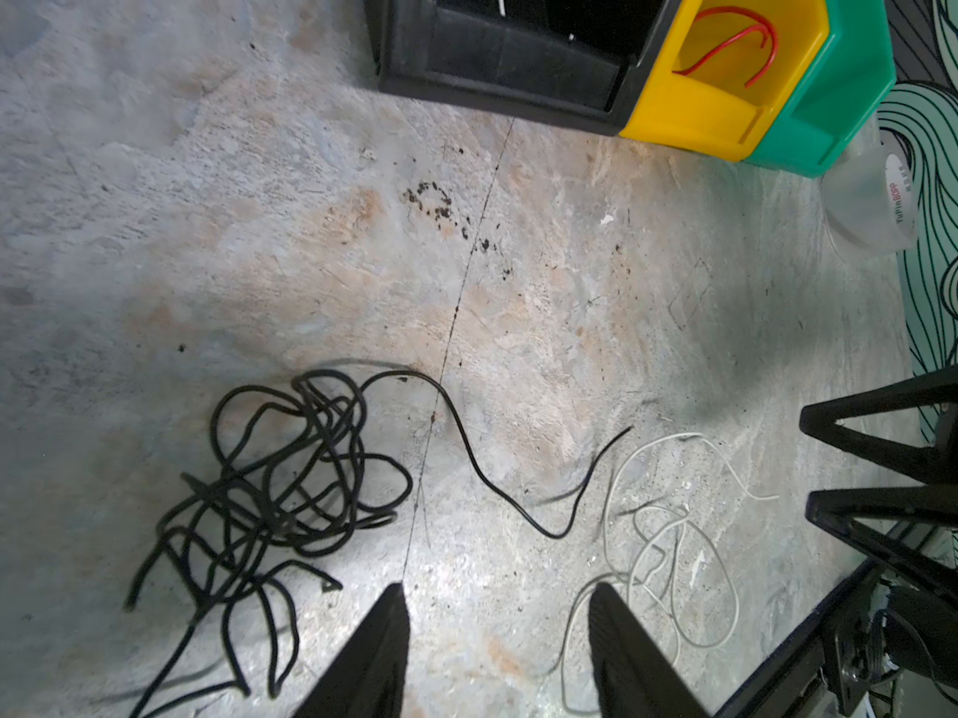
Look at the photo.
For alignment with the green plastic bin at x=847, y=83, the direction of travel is right.
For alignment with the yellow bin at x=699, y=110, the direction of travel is right.
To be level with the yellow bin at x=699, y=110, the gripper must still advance 7 inches.
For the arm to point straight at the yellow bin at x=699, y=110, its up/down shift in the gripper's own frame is 4 inches up.
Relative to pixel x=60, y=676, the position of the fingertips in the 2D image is higher.
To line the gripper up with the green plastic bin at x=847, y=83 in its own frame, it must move 5 inches up.
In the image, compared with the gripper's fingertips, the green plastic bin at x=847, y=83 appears higher.
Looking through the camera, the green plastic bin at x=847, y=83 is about 12 inches away.
